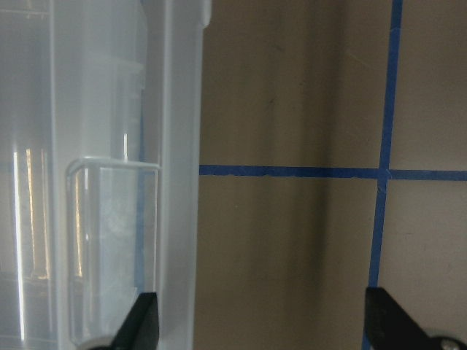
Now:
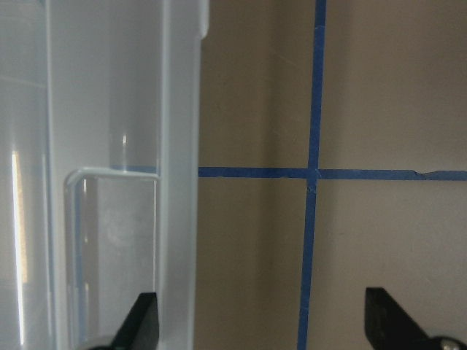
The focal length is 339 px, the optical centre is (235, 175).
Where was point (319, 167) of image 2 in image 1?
[390, 167]
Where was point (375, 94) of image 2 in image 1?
[447, 95]
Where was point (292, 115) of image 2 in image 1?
[365, 116]
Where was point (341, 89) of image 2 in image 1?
[414, 90]
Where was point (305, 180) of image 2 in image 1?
[376, 180]
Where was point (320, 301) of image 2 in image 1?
hidden
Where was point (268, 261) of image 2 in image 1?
[337, 260]
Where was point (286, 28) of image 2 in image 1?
[362, 29]
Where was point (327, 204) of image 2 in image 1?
[396, 204]
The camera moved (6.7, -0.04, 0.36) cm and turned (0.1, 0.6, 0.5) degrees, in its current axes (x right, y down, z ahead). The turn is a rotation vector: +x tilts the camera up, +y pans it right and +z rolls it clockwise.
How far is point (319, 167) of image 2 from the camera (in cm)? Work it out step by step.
Match in image 1: (390, 167)
Lens distortion: small
Corrected for the turn = (390, 167) rotated by (-0.1, -0.6, -0.5) degrees = (386, 166)
Parallax in x = 386 − 319 = 67 px
Pixels from centre = 386 − 235 = 151 px
Depth = (focal length × move right − pixels from centre × move ahead) ÷ parallax = (339 × 6.7 − 151 × 0.36) ÷ 67 = (2271.3 − 54.36) ÷ 67 = 2216.94 ÷ 67 = 33.1 cm
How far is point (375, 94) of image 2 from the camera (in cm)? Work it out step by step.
Match in image 1: (447, 95)
Lens distortion: small
Corrected for the turn = (447, 95) rotated by (-0.1, -0.6, -0.5) degrees = (441, 94)
Parallax in x = 441 − 375 = 66 px
Pixels from centre = 441 − 235 = 206 px
Depth = (focal length × move right − pixels from centre × move ahead) ÷ parallax = (339 × 6.7 − 206 × 0.36) ÷ 66 = (2271.3 − 74.16) ÷ 66 = 2197.14 ÷ 66 = 33.3 cm
